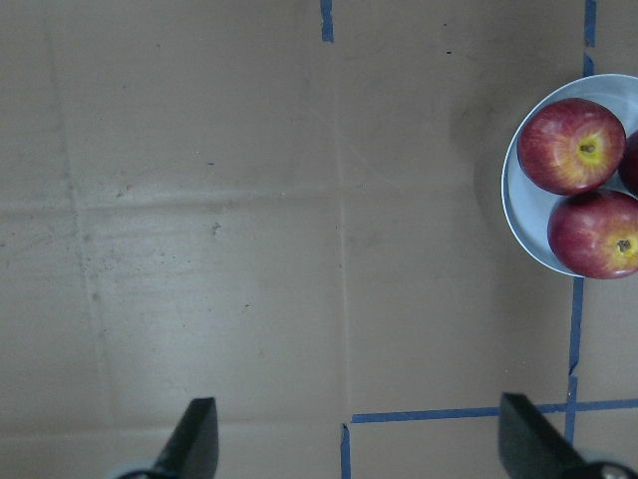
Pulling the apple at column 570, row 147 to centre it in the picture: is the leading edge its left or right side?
left
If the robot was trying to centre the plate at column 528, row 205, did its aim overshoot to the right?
no
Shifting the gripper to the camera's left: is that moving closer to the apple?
no
